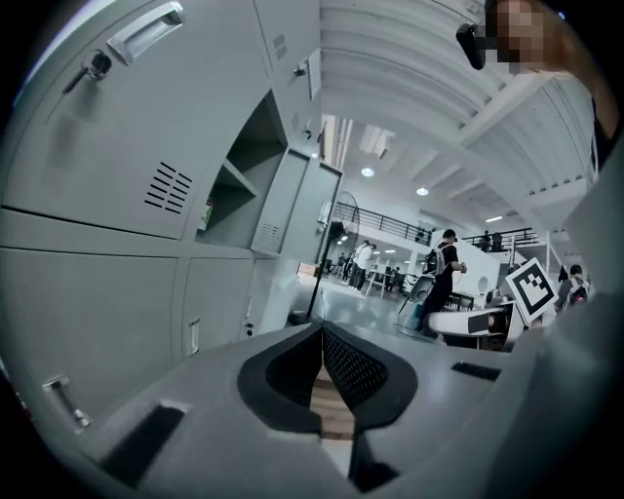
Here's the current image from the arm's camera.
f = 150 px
When you look at this photo, can you tell me which of the two, the spot at pixel (391, 154) or the spot at pixel (400, 211), is positioned farther away from the camera that took it? Answer: the spot at pixel (400, 211)
I need to know if the spot at pixel (377, 198) is closer than 1000 centimetres to the camera. (Y/N) Answer: Y
Quick one: depth of the spot at pixel (450, 205)? Answer: 463 centimetres
i need the depth for the spot at pixel (399, 147) Answer: 379 centimetres
What distance is the spot at pixel (411, 160) from the camera at? Answer: 400 centimetres
